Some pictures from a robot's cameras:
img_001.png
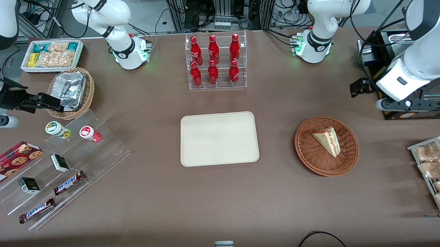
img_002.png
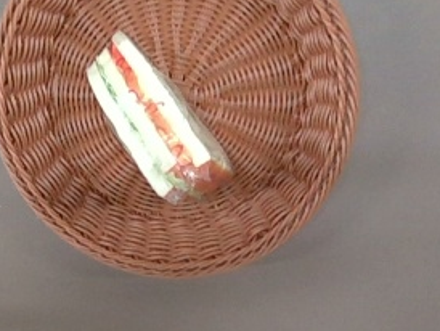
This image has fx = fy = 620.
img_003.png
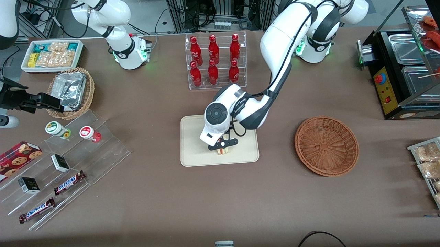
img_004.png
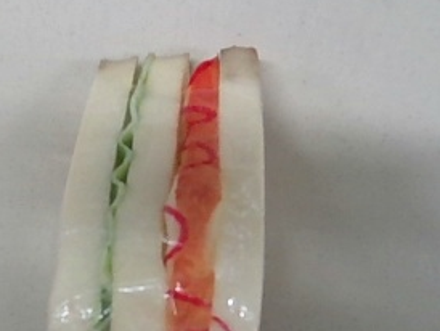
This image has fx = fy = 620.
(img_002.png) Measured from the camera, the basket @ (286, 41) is 0.533 m away.
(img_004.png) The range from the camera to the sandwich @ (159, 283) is 0.137 m.
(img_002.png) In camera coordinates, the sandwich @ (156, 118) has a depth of 0.464 m.
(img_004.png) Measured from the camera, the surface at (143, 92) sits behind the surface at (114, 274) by 0.042 m.
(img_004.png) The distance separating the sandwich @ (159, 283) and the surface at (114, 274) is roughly 0.011 m.
